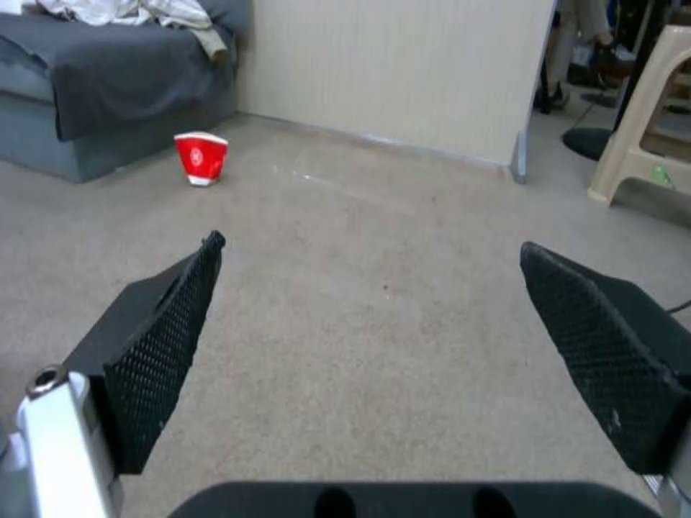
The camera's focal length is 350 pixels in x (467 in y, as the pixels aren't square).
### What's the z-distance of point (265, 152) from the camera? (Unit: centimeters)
Somewhere near 122.6 cm.

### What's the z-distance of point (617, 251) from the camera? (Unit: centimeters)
89.5 cm.

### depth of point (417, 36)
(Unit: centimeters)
I'd say 123.4 cm.

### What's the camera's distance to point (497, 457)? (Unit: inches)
17.8 in.

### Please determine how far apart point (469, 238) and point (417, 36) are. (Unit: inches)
25.8 in

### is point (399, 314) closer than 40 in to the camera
Yes.

